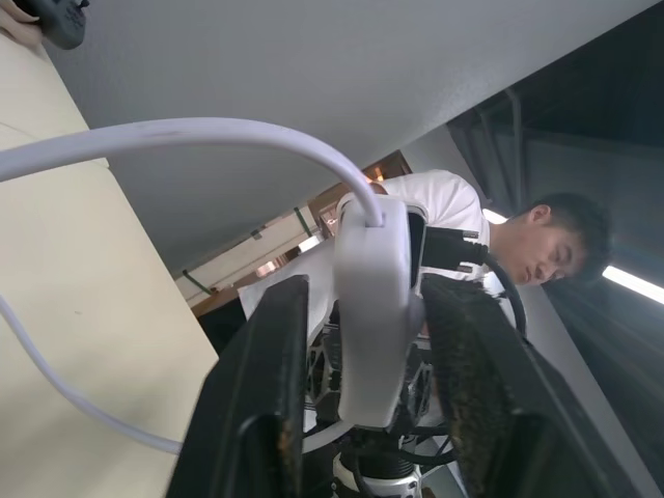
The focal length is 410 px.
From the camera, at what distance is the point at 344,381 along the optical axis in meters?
0.102

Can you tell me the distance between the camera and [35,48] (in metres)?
0.543

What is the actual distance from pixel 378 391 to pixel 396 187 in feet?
2.535

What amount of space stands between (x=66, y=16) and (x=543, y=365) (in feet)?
2.169

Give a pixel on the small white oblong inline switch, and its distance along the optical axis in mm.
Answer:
(370, 310), 84 mm

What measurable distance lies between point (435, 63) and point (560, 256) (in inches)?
20.18

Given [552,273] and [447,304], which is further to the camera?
[552,273]

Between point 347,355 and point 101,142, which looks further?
point 347,355

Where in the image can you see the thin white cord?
[187,135]

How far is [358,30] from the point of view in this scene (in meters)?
0.824

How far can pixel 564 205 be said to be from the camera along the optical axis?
0.859 meters

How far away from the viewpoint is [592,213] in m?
0.840

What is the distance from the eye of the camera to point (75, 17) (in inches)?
20.78

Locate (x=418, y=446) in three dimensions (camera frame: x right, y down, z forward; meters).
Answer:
(0.055, 0.125, 0.260)

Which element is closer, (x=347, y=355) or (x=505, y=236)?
(x=347, y=355)

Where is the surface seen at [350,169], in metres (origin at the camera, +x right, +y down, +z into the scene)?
(0.004, -0.016, 0.081)

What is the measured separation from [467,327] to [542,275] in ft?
2.939

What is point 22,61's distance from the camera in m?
0.484

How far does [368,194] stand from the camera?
0.271 ft
